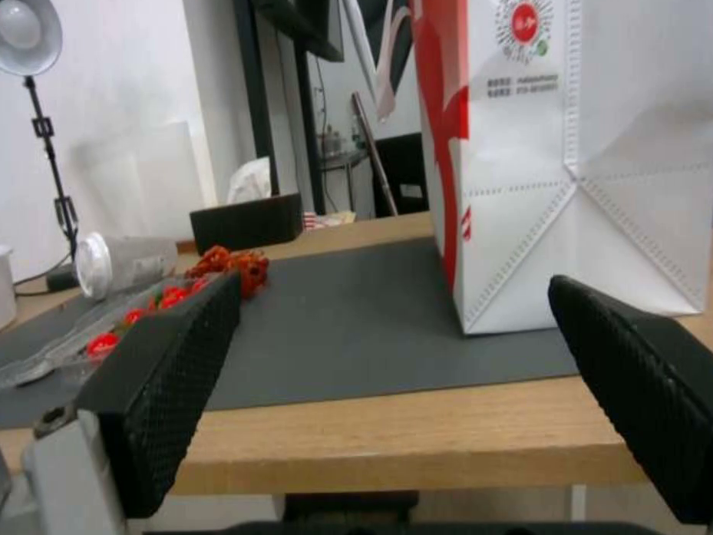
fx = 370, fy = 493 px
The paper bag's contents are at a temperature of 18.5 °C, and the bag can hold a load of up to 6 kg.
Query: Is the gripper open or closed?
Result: Wide open
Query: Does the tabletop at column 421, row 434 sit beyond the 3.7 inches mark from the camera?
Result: Yes.
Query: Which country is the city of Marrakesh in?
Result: Morocco
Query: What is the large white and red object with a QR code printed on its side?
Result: A paper bag
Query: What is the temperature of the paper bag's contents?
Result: The paper bag's contents are at 18.5 °C.
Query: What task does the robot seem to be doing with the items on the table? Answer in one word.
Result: Packing
